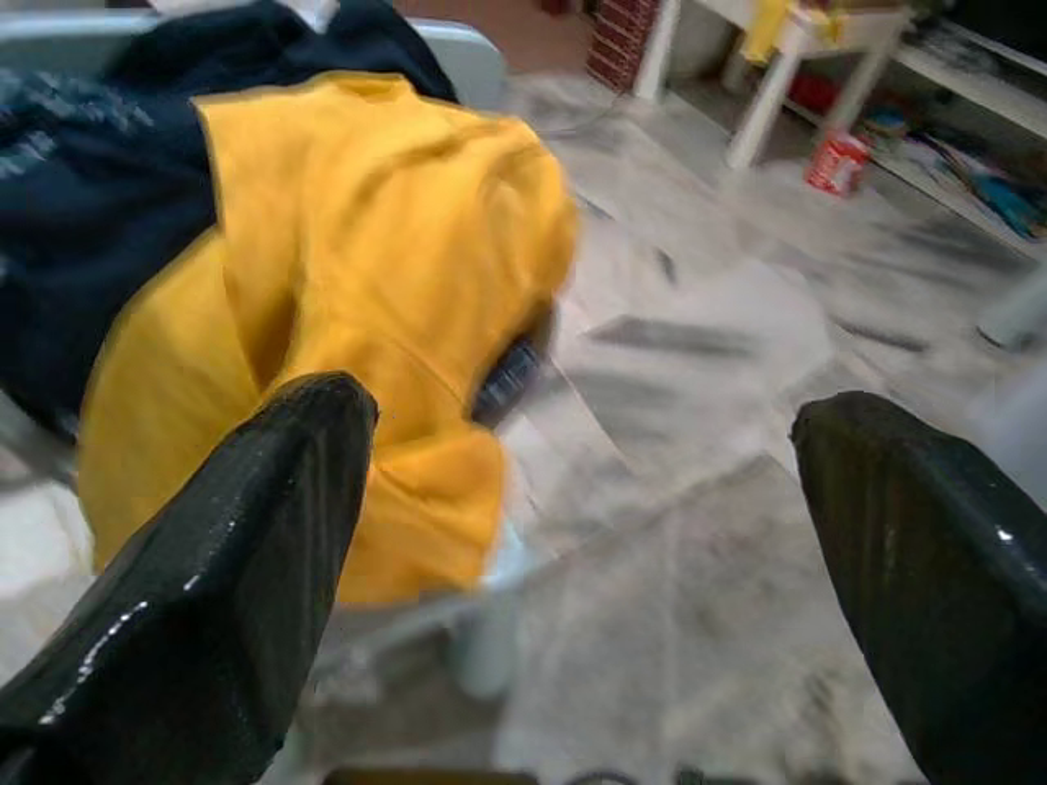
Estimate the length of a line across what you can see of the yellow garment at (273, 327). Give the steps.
Real span ≈ 13.8 cm
Edge pixels: (142, 292), (478, 384)
Span in pixels = sqrt((478 - 142)^2 + (384 - 292)^2) = 348 px
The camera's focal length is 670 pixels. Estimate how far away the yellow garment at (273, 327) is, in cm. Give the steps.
Distance from the camera = focal length * real span / span in pixels = 670 * 13.8 / 348 = 26.6 cm
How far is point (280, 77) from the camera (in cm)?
44.1
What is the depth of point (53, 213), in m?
0.262
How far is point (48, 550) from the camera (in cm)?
85.8
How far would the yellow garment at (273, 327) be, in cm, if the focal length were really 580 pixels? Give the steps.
Distance from the camera = focal length * real span / span in pixels = 580 * 13.8 / 348 = 23.0 cm
